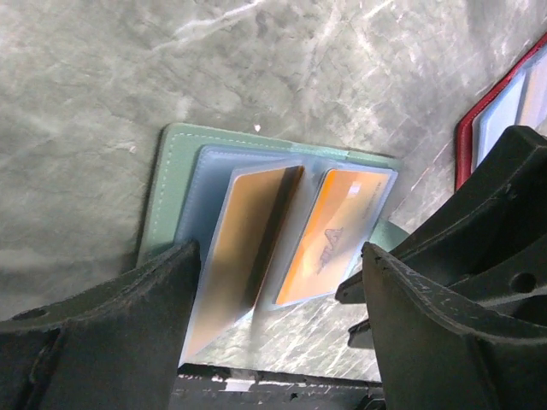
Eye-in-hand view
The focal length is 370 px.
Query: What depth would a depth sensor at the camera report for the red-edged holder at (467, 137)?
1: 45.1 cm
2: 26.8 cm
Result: 2
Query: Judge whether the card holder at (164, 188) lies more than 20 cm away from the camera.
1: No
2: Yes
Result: 1
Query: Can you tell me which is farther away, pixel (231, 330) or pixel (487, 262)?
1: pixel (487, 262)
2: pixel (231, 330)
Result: 2
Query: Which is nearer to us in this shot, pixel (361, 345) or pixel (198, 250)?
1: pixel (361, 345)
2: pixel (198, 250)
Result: 2
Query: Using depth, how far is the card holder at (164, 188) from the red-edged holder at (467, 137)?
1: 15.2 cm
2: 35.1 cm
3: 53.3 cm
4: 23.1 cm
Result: 4
